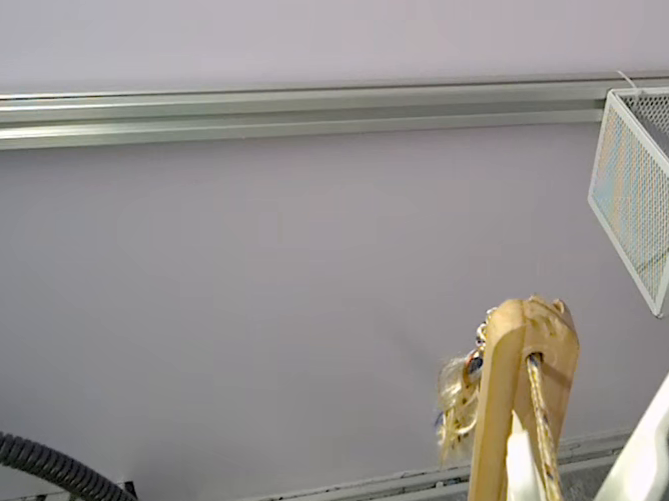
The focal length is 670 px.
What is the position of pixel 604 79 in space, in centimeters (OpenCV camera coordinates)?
(22.5, -13.3, 51.8)

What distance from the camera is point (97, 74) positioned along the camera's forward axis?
51.4cm

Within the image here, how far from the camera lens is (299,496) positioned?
722 millimetres

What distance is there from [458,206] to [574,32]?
0.166 meters

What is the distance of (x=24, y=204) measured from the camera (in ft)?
1.838

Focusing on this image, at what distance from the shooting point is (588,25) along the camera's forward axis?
49.7 centimetres

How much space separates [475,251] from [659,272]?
0.594 feet

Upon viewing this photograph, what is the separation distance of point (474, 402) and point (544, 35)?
0.347 metres

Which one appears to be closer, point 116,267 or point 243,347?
point 116,267

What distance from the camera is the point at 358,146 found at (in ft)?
1.769

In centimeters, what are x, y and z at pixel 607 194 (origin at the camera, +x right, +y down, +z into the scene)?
(22.2, -4.2, 51.1)

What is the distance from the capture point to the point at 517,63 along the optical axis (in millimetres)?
511

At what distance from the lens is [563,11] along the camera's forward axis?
0.490m

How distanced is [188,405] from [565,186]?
39.0 centimetres

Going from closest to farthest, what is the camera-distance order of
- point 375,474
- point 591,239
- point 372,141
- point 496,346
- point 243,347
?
1. point 496,346
2. point 372,141
3. point 591,239
4. point 243,347
5. point 375,474

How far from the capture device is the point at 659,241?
440 mm

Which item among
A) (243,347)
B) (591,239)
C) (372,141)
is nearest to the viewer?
(372,141)

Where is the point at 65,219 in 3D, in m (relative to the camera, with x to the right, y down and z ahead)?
(-0.196, -0.025, 0.567)

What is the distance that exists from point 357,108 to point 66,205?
0.756 feet

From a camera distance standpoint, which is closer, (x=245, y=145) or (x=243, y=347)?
(x=245, y=145)

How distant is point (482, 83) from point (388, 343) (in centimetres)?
24.9

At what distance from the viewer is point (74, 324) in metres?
0.619
